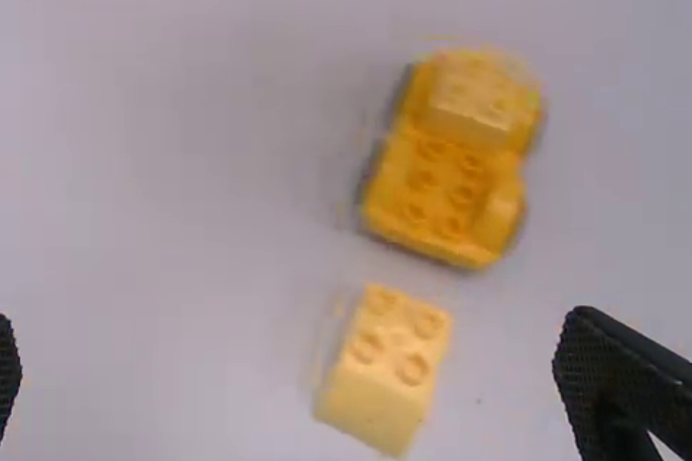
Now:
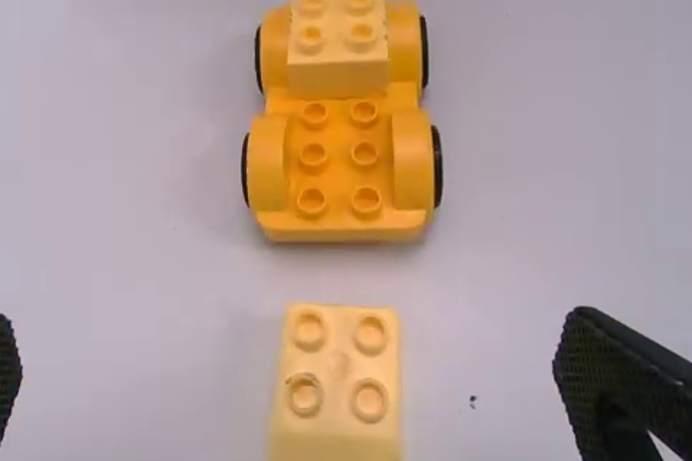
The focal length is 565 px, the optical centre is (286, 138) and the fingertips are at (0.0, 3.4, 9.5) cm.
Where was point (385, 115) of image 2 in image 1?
[488, 172]
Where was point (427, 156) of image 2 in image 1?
[512, 216]
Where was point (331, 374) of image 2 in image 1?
[390, 340]
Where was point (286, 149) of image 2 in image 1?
[407, 167]
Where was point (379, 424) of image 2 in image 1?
[415, 388]
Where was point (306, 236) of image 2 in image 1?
[398, 238]
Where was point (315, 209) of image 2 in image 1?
[415, 221]
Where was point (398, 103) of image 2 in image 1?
[502, 166]
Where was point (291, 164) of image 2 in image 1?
[405, 180]
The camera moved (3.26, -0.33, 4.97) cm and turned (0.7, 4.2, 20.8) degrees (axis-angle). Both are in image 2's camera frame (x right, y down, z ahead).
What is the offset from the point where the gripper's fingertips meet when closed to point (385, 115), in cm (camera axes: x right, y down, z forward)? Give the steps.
Match in image 1: (488, 172)
Lens distortion: small
With the camera's turn undone = (488, 172) rotated by (-0.7, -4.2, -20.8) degrees = (443, 113)
Shift in x = 443 - 385 = 58 px
Pixels from centre = 443 - 286 = 157 px
Depth = (focal length * move right - pixels from centre * move ahead) / shift = (565 * 3.26 - 157 * 4.97) / 58 = (1841.9 - 780.29) / 58 = 1061.61 / 58 = 18.3 cm
Right of the camera = (x - centre x) * depth / focal length = (385 - 286) * 18.3 / 565 = 3.2 cm
Down from the camera = (y - centre y) * depth / focal length = (115 - 138) * 18.3 / 565 = -0.7 cm
Offset = (right, down, depth) - fingertips = (3.2, -0.7, 18.3) - (0.0, 3.4, 9.5) = (3.2, -4.1, 8.8) cm
Between the fingers? no
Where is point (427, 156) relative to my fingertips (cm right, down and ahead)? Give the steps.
Match in image 1: (512, 216)
Lens distortion: small
With the camera's turn undone = (512, 216) rotated by (-0.7, -4.2, -20.8) degrees = (480, 145)
Shift in x = 480 - 427 = 53 px
Pixels from centre = 480 - 286 = 194 px
Depth = (focal length * move right - pixels from centre * move ahead) / shift = (565 * 3.26 - 194 * 4.97) / 53 = (1841.9 - 964.18) / 53 = 877.72 / 53 = 16.6 cm
Right of the camera = (x - centre x) * depth / focal length = (427 - 286) * 16.6 / 565 = 4.1 cm
Down from the camera = (y - centre y) * depth / focal length = (156 - 138) * 16.6 / 565 = 0.5 cm
Offset = (right, down, depth) - fingertips = (4.1, 0.5, 16.6) - (0.0, 3.4, 9.5) = (4.1, -2.9, 7.1) cm
Between the fingers? no
